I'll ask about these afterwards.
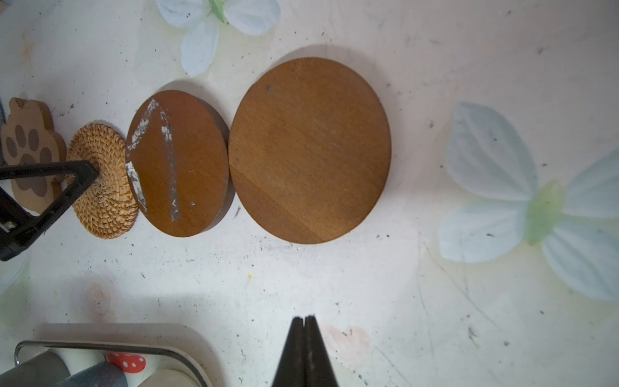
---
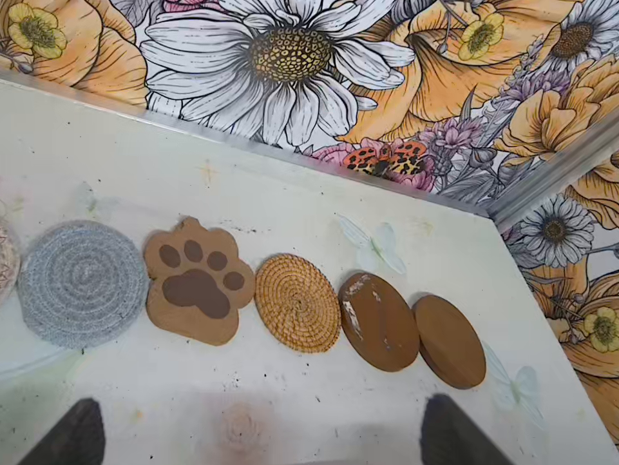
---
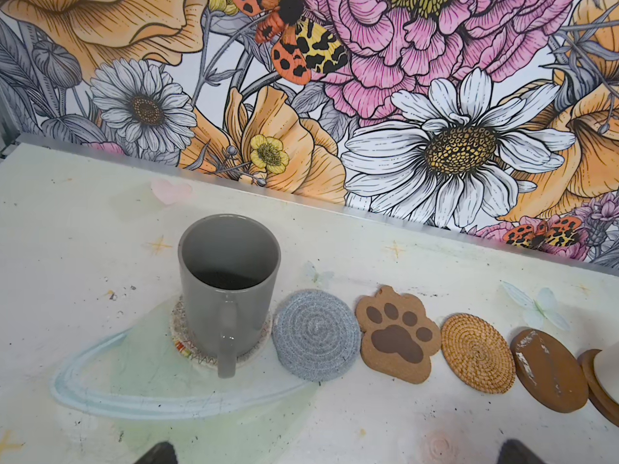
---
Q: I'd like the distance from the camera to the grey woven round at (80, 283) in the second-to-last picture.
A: 372 mm.
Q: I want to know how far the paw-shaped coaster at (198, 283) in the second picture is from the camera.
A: 426 mm.
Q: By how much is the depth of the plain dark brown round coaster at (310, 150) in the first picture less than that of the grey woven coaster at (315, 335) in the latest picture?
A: 244 mm.
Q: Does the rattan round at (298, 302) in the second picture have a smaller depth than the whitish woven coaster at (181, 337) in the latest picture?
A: No.
